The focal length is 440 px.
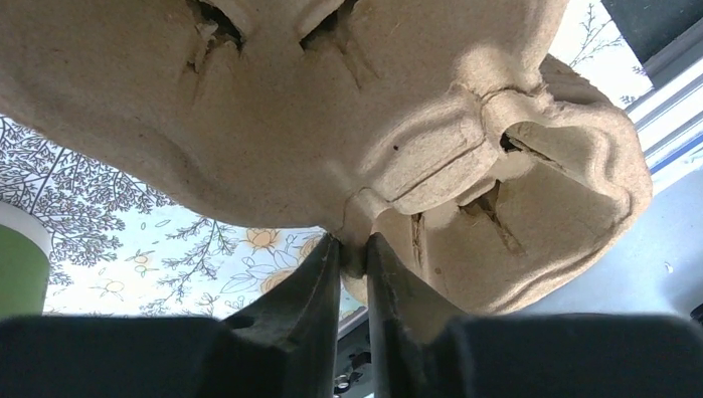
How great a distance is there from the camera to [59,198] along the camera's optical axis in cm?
20.1

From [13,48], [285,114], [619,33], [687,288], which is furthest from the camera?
[687,288]

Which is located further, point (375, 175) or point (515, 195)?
point (515, 195)

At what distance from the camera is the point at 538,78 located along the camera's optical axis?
10.5cm

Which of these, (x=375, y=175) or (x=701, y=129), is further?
(x=701, y=129)

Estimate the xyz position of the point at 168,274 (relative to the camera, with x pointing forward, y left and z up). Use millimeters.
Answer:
(256, 107, -44)

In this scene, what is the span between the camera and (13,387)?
0.103ft

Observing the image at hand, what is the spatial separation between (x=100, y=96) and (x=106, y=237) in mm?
156

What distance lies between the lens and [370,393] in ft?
1.466

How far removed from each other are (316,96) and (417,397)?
0.080 metres

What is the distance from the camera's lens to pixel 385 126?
4.32 inches

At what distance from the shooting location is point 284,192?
0.117 m

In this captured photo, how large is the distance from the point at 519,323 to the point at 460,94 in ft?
0.268

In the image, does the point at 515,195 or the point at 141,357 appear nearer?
the point at 141,357

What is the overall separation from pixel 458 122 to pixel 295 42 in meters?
0.047

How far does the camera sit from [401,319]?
0.078m

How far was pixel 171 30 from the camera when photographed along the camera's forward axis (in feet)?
0.335

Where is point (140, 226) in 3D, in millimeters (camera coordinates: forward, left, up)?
(224, 108, -14)

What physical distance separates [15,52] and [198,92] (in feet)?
0.118

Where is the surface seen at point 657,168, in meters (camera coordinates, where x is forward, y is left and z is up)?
(0.269, -0.193, 0.019)

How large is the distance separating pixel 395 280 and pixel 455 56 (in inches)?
2.15

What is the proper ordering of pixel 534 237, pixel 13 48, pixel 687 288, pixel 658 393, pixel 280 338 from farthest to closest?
pixel 687 288
pixel 534 237
pixel 13 48
pixel 280 338
pixel 658 393

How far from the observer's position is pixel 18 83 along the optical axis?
0.279 ft
